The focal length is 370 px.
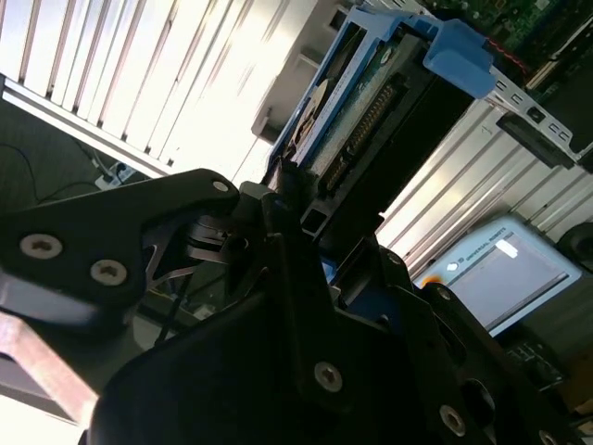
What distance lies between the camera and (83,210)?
79mm

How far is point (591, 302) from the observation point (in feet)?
5.785

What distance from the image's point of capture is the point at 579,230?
62.1 cm

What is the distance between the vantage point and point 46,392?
70 millimetres

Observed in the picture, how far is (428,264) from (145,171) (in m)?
0.520

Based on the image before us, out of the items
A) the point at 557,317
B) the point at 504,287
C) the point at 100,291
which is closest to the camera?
the point at 100,291

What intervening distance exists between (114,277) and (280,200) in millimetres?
60

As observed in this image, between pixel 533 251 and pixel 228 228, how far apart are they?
2.187ft

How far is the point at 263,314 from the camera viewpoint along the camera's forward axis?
0.080 metres

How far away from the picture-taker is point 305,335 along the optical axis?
0.071 metres

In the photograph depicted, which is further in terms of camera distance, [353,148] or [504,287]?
[504,287]

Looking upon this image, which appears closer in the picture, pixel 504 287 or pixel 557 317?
pixel 504 287

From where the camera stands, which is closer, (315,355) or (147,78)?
(315,355)

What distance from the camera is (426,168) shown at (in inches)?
22.90

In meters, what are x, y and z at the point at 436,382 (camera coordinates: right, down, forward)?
(0.030, 0.034, 0.077)

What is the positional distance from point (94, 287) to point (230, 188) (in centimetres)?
5.3

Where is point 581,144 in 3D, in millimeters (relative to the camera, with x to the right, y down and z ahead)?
(305, -81, 386)

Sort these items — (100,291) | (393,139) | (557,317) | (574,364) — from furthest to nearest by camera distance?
(574,364) → (557,317) → (393,139) → (100,291)

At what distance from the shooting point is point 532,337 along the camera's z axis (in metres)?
1.896

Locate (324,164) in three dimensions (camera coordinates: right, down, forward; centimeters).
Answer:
(1.1, -2.1, 13.5)

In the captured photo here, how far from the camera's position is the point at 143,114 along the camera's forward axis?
0.559 meters

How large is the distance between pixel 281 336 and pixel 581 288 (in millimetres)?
2163

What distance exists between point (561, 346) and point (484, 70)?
2406mm
